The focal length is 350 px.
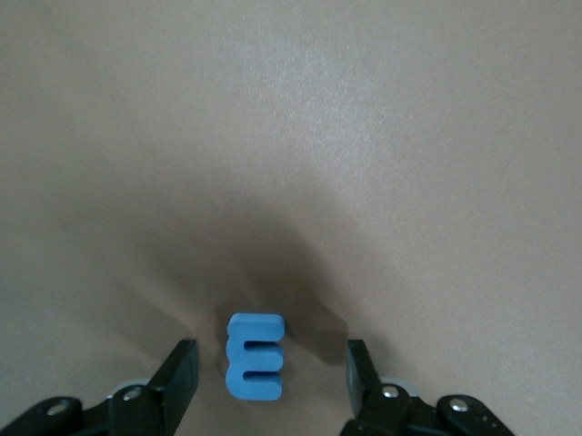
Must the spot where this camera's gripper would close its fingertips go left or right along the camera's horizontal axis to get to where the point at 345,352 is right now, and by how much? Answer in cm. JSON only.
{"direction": "right", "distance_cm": 3.3}

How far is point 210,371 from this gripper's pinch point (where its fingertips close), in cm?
2.9

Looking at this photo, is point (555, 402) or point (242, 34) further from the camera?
point (555, 402)

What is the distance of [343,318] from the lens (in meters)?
0.15

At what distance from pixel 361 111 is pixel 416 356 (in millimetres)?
109

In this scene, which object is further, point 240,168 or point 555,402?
point 555,402

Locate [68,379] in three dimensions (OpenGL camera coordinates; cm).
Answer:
(-9.7, -6.8, -15.0)

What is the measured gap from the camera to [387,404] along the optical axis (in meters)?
0.10

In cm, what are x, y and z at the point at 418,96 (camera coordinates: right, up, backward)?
(5.0, 5.0, -14.1)

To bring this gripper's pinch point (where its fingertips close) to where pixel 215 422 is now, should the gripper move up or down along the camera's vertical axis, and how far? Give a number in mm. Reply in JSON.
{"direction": "down", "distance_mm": 27}

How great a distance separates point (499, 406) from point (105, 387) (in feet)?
0.58

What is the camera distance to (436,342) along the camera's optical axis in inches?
6.12

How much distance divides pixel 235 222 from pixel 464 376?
4.85 inches

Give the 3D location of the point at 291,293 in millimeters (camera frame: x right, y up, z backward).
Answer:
(-1, -31, -150)

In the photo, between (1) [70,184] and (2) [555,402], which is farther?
(2) [555,402]

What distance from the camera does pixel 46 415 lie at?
0.325ft

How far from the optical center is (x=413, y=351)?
0.16m

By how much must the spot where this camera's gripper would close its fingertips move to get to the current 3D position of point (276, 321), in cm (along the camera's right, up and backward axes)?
(0.3, 2.2, 2.0)

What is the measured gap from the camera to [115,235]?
143 mm

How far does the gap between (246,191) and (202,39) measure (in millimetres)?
60

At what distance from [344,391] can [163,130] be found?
13.5 cm

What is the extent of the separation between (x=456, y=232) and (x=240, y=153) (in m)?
0.10

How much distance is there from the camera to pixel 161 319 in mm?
148

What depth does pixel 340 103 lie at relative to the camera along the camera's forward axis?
0.14 m

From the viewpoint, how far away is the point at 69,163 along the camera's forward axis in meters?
0.14
